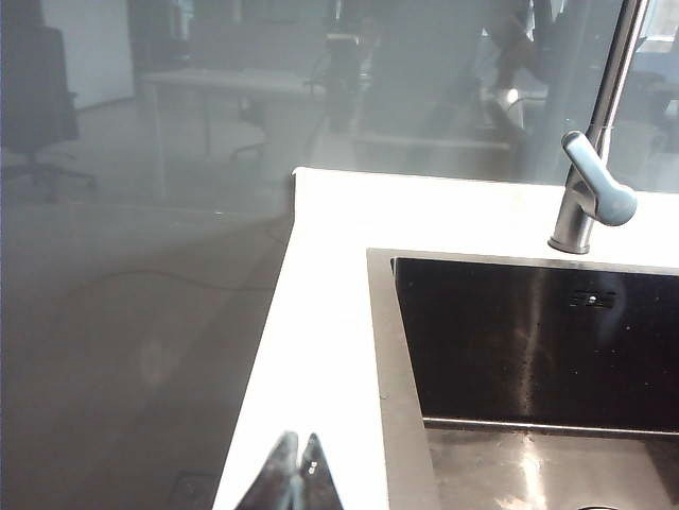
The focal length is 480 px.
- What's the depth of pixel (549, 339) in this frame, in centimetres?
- 52.6 centimetres.
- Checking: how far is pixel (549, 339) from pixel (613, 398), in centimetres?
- 11.6 centimetres.
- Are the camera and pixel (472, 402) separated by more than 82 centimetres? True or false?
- False.
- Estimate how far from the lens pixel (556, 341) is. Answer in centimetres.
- 52.7 centimetres.
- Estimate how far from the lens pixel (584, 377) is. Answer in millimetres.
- 544 millimetres.
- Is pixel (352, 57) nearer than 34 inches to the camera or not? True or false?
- True.
